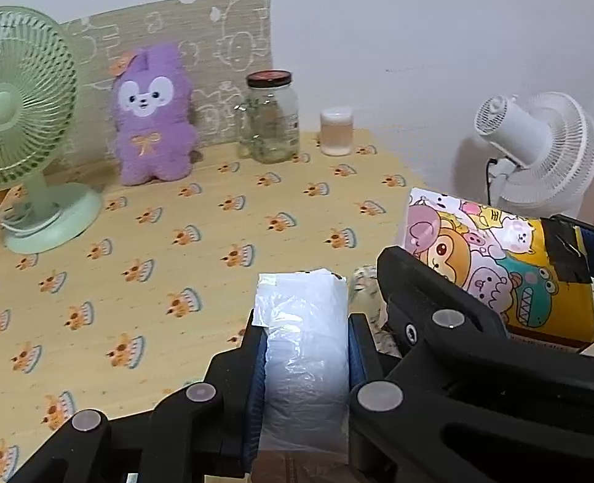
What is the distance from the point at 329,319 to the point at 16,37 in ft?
1.408

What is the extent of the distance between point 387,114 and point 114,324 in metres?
0.641

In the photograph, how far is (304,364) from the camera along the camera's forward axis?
0.100 meters

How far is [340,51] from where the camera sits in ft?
2.098

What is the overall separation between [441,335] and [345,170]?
0.520 m

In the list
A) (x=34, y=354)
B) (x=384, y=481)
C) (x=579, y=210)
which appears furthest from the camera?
(x=579, y=210)

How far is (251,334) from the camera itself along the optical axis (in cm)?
10.2

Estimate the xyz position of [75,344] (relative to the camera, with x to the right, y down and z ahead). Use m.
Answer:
(-0.217, 0.104, 0.317)

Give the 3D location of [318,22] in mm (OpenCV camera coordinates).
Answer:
(37, -390, 596)

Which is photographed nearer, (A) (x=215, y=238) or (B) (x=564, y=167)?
(A) (x=215, y=238)

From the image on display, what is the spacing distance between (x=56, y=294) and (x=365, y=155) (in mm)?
510

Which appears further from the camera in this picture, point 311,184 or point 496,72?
point 496,72

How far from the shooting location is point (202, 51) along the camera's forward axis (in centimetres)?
57.9

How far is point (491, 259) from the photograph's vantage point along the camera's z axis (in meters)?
0.108

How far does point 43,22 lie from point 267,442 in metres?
0.450

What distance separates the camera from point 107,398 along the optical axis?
0.273 meters

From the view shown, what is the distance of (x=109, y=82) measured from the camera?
55.9cm

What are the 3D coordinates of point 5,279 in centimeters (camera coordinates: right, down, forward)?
(-38.6, 5.6, 39.1)

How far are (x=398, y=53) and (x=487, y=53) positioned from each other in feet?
0.783

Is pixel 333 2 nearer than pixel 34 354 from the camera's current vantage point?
No

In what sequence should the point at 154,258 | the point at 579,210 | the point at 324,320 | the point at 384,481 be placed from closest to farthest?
the point at 384,481
the point at 324,320
the point at 154,258
the point at 579,210

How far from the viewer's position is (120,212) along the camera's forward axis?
20.07 inches

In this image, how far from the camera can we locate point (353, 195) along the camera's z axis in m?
0.517
